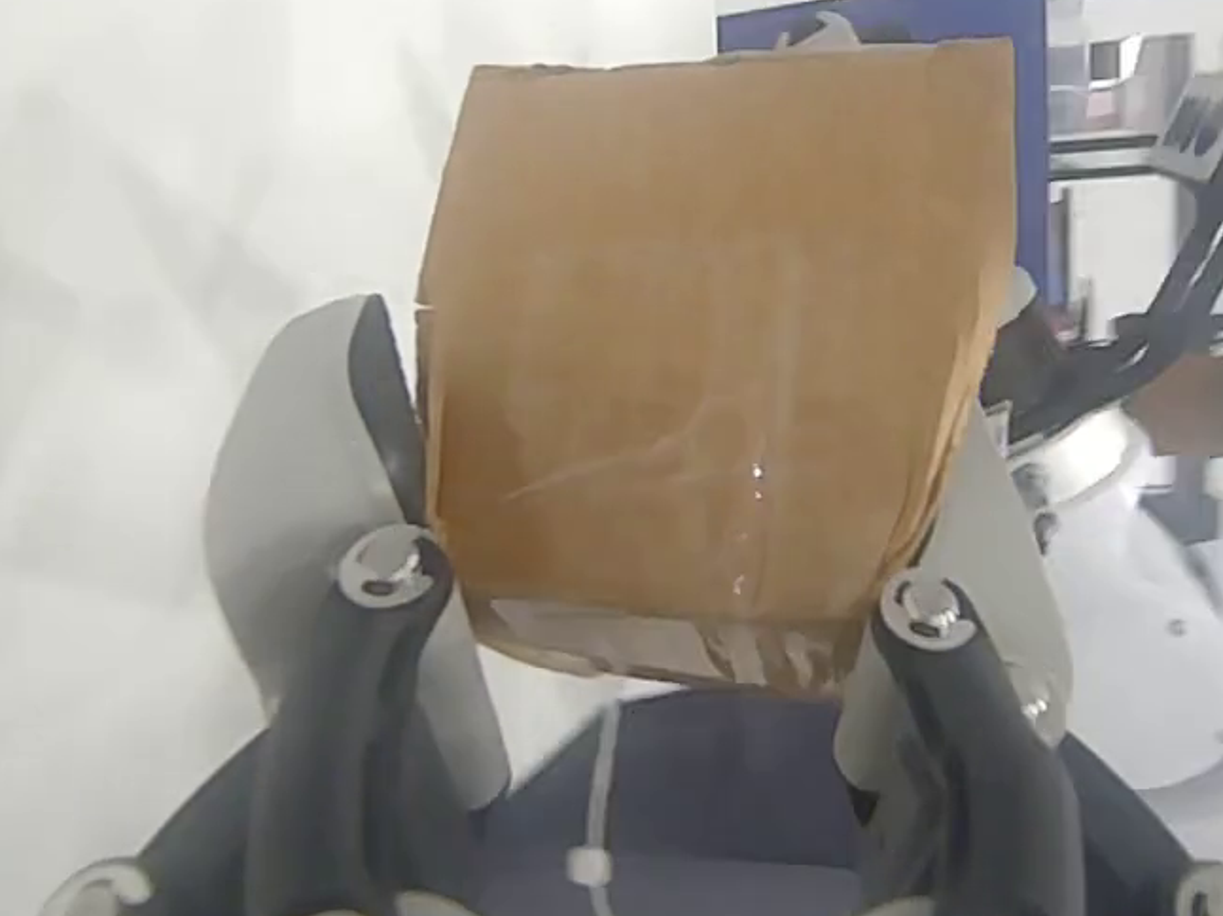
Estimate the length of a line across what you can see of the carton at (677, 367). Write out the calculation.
True size: about 7.1 cm
Endpoints: (417, 367), (983, 367)
Size in the image = 983 - 417 = 566 px
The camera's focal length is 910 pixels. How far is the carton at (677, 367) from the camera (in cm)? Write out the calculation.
Depth = focal length * true size / size in the image = 910 * 7.1 / 566 = 11.4 cm
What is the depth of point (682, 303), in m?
0.114
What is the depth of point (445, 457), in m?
0.115
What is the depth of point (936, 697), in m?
0.083
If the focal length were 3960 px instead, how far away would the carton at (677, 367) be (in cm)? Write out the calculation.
Depth = focal length * true size / size in the image = 3960 * 7.1 / 566 = 49.7 cm
